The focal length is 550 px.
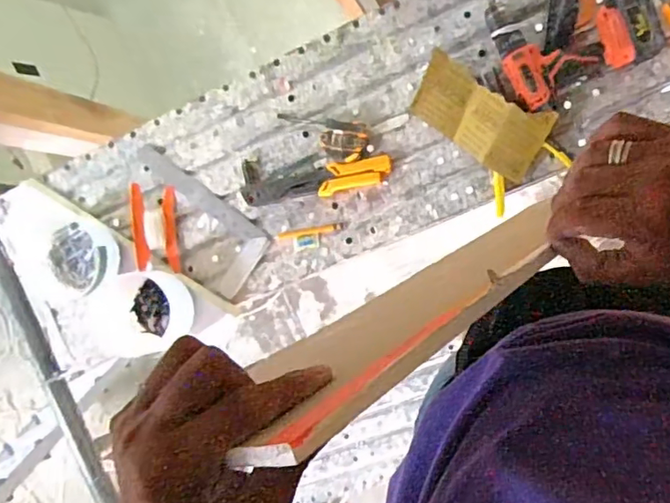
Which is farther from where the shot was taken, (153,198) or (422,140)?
(153,198)

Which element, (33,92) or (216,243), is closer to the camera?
(216,243)

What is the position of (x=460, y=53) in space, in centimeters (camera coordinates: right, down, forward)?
(22.5, -34.7, 96.9)

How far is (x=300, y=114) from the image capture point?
1.066 meters

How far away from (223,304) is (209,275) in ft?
0.208

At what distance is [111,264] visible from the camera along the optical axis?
1.146 meters

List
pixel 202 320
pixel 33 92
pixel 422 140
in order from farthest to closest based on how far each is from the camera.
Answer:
pixel 33 92 > pixel 202 320 > pixel 422 140

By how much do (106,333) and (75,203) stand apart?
0.260 m

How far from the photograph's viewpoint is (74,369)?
1291mm

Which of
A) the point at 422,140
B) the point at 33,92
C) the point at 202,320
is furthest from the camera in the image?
the point at 33,92

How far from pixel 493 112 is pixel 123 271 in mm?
763

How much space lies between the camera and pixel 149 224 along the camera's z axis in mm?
1162

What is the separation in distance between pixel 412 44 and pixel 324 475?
1159 millimetres

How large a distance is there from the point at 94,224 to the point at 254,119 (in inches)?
14.29

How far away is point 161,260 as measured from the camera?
1170 millimetres

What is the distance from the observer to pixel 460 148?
0.978 metres

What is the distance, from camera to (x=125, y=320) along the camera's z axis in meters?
1.140

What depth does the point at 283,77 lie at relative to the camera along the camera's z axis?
107.1 cm

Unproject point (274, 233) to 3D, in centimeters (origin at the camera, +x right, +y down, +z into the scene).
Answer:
(-10.7, -3.3, 110.2)

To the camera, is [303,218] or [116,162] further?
[116,162]

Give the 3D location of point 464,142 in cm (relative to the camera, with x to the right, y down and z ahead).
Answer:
(23.4, -19.4, 97.0)

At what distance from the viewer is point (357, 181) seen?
1.031 metres

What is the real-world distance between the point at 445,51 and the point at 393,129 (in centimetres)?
16.1
